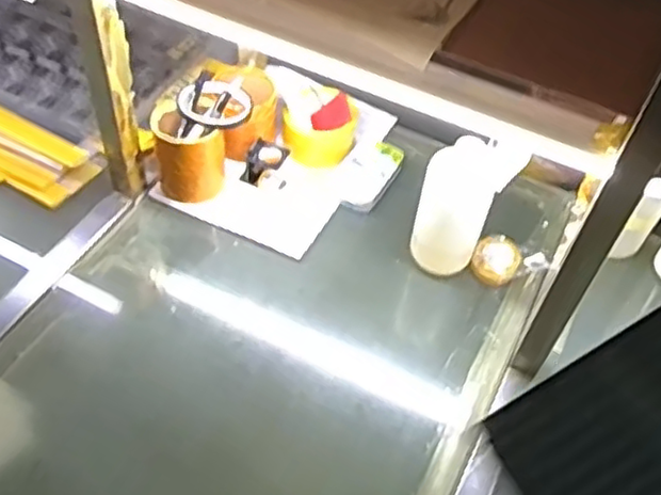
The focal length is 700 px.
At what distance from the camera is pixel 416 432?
0.693 meters

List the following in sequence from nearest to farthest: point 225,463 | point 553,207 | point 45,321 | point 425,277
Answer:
point 225,463 < point 45,321 < point 425,277 < point 553,207

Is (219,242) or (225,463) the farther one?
(219,242)

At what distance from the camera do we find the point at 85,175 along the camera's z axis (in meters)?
0.882

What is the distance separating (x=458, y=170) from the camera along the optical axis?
2.402ft

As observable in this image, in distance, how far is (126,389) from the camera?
70.3 centimetres

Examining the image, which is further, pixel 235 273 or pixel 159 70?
pixel 159 70

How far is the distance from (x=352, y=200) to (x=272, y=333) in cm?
21.6

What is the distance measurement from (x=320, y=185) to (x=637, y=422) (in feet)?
1.764

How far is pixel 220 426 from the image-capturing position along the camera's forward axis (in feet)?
2.259

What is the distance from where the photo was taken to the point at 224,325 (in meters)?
0.751

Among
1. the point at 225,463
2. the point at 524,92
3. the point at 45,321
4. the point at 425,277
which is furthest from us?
the point at 425,277

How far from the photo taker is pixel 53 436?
67.9 cm

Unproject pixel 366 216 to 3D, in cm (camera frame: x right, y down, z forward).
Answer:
(4.4, -3.9, 87.1)

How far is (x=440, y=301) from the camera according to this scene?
80.6 centimetres

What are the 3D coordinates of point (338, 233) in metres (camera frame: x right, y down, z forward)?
(0.010, -0.018, 0.859)

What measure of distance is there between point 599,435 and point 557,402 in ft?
0.101

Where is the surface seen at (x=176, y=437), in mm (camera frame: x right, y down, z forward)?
(-149, 184, 679)

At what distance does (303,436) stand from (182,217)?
334 mm

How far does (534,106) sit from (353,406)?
1.103 feet

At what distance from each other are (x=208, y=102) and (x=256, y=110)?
0.190ft

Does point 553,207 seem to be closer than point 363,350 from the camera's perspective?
No

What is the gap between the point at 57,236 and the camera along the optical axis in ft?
2.740
